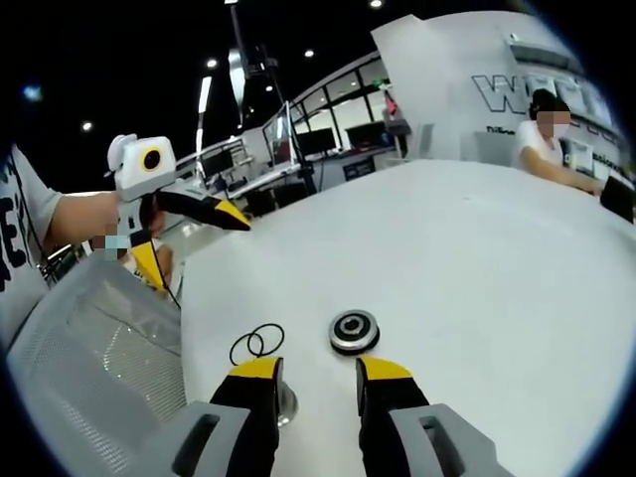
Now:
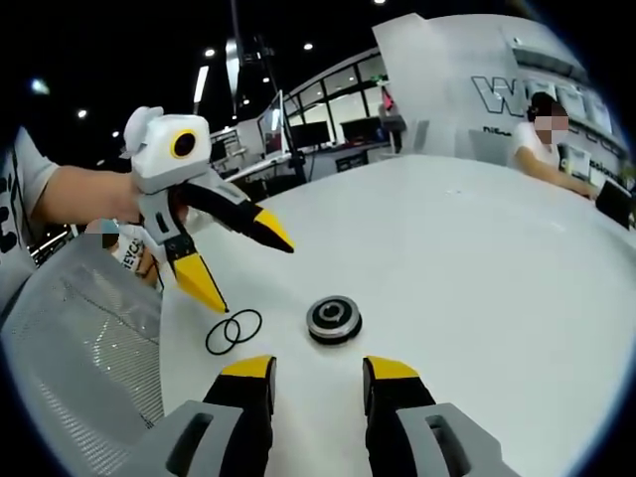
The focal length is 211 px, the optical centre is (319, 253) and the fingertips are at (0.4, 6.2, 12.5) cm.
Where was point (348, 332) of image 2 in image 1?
[367, 344]
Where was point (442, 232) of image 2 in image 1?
[451, 240]
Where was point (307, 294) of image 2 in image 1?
[325, 306]
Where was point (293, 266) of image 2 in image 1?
[310, 279]
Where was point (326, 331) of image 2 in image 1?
[346, 343]
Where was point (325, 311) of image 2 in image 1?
[346, 324]
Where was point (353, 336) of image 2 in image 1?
[371, 347]
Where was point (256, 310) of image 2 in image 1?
[278, 324]
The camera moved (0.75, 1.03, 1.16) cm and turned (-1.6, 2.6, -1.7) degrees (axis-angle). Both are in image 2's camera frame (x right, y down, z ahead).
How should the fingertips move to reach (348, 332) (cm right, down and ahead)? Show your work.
In image 1: (367, 344)
Lens distortion: small
With the camera's turn undone = (367, 344) rotated by (1.6, -2.6, 1.7) degrees = (354, 338)
Disparity in x = 354 - 348 = 6 px, too small to triangulate
Depth: about 14.5 cm
Right of the camera: about 2.1 cm
Down from the camera: about 5.8 cm
Offset = (right, down, depth) - fingertips = (2.1, 5.8, 14.5) - (0.4, 6.2, 12.5) = (1.7, -0.4, 2.0) cm
Is that point where the fingertips would close? no
